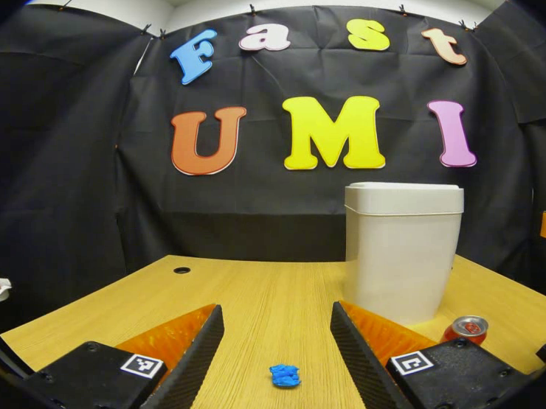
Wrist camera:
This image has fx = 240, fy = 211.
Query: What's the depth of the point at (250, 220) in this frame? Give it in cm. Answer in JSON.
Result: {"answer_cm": 73.8}
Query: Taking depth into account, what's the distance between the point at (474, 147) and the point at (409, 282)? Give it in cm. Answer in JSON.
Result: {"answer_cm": 71.8}
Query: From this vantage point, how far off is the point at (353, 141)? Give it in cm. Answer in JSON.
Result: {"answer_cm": 72.2}
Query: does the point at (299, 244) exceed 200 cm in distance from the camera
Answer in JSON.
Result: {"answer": false}
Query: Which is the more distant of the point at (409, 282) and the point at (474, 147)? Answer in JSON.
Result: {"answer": "point at (474, 147)"}
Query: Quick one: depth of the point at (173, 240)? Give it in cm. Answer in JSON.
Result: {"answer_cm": 80.4}
